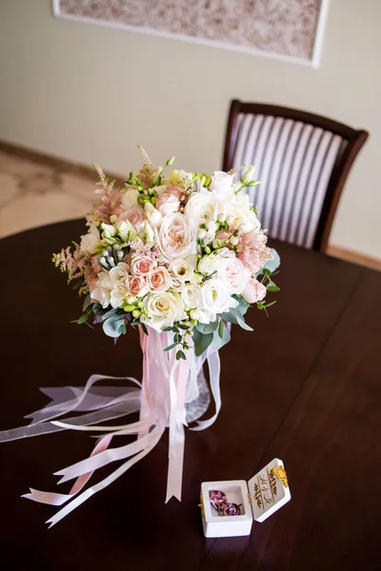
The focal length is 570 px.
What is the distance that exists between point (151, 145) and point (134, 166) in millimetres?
231

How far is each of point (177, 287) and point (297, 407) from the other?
1.67 feet

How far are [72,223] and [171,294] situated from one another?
1.00m

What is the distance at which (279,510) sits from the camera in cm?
112

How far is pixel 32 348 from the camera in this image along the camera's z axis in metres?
1.43

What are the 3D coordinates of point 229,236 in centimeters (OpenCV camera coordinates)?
(7, -9, 103)

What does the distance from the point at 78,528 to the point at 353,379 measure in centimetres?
72

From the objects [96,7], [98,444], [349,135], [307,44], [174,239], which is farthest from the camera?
[96,7]

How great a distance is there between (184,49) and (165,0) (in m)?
0.26

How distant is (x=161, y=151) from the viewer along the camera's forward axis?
356cm

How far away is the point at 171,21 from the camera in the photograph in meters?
3.06

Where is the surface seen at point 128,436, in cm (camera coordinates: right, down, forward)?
(-14, 33, 125)

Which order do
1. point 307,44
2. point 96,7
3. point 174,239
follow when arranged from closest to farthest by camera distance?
1. point 174,239
2. point 307,44
3. point 96,7

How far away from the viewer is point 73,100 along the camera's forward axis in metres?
3.71

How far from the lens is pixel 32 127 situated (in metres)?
4.02

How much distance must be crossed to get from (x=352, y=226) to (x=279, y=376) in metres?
1.95

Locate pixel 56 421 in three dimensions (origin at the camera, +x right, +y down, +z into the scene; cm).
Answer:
(-30, 30, 126)

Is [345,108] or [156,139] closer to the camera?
[345,108]

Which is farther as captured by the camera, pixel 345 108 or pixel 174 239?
pixel 345 108

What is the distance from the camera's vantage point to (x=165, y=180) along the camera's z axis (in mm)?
1135

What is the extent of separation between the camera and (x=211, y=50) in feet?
9.99

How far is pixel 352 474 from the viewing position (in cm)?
119

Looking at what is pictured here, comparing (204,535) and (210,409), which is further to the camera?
(210,409)
